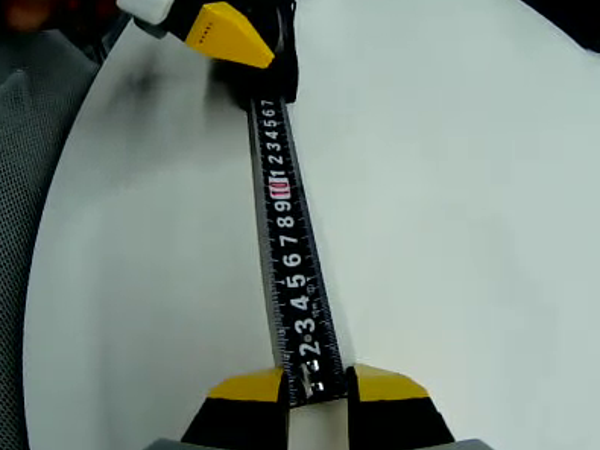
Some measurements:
Prompt: What's the distance to the blade at (283,210) from the camera position?
Response: 6.2 in

Prompt: Check which of pixel (287,318) and the case at (268,26) is farther from the camera.
Response: the case at (268,26)

Prompt: Determine the distance from the case at (268,26) to the blade at (283,210).
Response: 4.3 in

Prompt: Pixel (240,105) vs pixel (318,370), which is nearer the lens?
Response: pixel (318,370)

Prompt: Looking at this photo, what's the depth of pixel (225,28)?
Response: 5.8 in

Prompt: Please tell me the depth of pixel (63,183) as seen from the camera.
Response: 7.6 in

Prompt: In this photo, does pixel (286,377) lie less than 3 in from the point the shot was taken from? Write 1 for yes and 0 for no.
Response: 0

